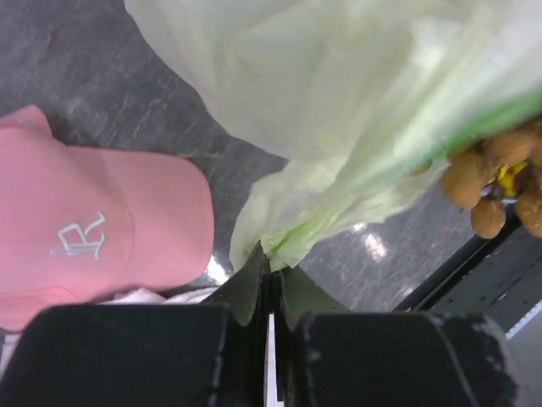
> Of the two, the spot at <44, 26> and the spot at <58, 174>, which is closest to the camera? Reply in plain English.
The spot at <58, 174> is nearer the lens.
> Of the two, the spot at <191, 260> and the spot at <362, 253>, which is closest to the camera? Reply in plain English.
The spot at <191, 260> is nearer the lens.
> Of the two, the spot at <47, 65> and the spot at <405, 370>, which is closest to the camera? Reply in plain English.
The spot at <405, 370> is nearer the lens.
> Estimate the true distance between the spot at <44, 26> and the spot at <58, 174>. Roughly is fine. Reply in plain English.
Approximately 17 cm.
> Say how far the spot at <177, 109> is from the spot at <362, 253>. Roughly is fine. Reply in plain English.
Estimated: 28 cm.
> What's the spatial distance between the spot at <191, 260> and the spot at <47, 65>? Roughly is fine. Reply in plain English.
I'd say 24 cm.
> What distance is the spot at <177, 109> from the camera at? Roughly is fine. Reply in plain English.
It's about 35 cm away.
